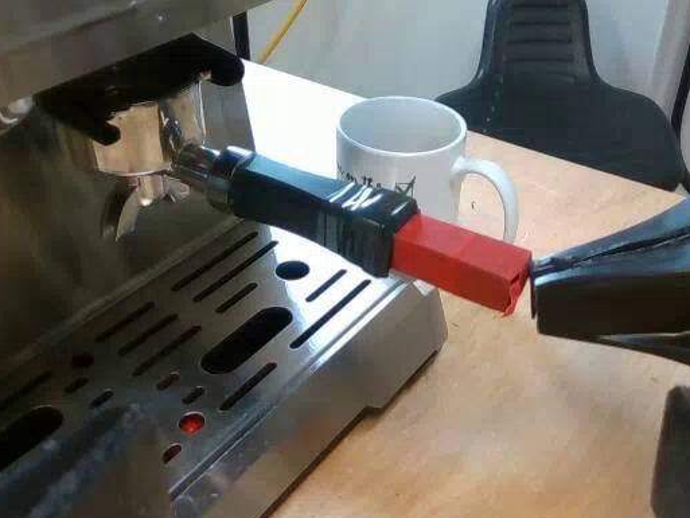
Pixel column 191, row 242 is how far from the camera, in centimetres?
45.7 centimetres
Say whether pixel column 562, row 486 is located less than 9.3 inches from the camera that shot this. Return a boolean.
false
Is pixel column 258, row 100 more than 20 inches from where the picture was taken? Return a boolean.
true
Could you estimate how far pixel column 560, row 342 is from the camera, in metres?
0.479 metres
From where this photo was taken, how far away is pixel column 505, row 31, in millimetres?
1171 millimetres
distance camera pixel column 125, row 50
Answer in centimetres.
23.6 centimetres
